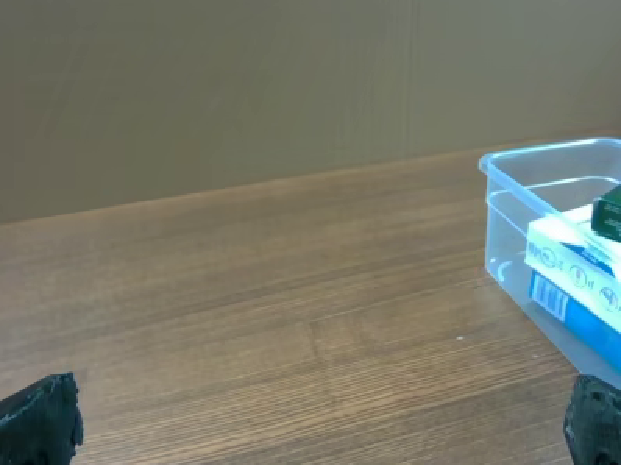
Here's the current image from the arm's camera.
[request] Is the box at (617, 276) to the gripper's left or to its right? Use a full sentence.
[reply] From the hand's current position, the box at (617, 276) is to the right.
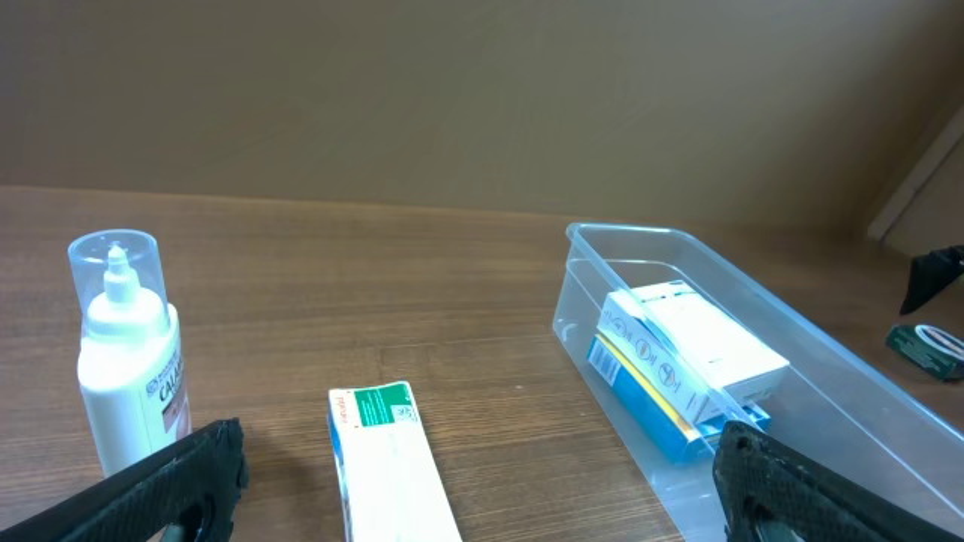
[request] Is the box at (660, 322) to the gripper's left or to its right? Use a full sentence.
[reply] From the hand's current position, the box at (660, 322) is to the right.
